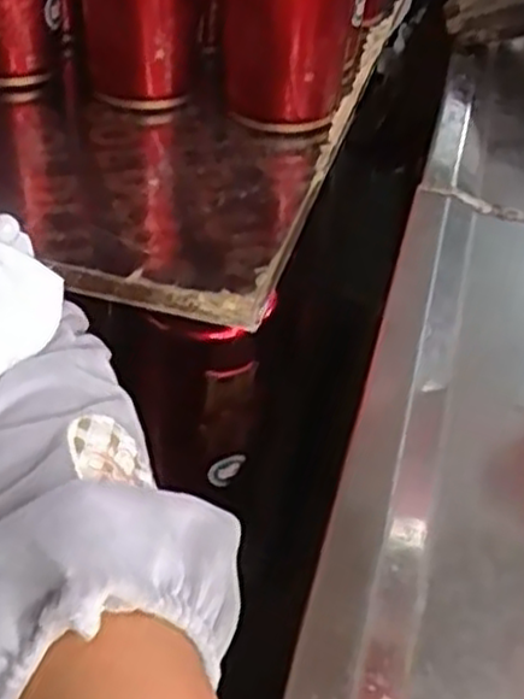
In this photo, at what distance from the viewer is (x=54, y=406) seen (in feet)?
0.978

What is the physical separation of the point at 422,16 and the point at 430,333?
861 millimetres

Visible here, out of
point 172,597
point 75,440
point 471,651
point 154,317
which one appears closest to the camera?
point 172,597

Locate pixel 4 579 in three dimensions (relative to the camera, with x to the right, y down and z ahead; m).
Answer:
(-0.071, 0.062, 0.241)

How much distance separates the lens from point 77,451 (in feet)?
0.939

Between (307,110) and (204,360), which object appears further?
(307,110)

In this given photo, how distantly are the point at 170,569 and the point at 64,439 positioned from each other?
0.061 metres

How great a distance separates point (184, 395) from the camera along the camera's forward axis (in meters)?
0.500

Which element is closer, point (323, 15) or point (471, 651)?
point (471, 651)

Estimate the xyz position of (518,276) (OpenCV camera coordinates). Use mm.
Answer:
(163, -47, 554)

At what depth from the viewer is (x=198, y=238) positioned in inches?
18.70

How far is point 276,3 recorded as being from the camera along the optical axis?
53.0 centimetres

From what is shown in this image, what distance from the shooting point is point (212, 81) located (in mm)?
677

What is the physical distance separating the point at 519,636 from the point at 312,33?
0.369 metres

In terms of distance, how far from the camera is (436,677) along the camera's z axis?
0.342 m

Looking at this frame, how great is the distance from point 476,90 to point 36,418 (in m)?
0.613

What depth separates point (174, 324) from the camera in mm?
490

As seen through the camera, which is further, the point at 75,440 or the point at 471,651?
the point at 471,651

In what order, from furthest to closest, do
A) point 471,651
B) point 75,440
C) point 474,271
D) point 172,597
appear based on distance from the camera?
point 474,271
point 471,651
point 75,440
point 172,597

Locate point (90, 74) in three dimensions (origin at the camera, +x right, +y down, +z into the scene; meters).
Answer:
(-0.120, -0.193, 0.593)

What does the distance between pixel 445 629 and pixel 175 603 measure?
5.85 inches

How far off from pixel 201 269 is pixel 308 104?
0.186 meters

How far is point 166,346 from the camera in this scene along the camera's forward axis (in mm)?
495
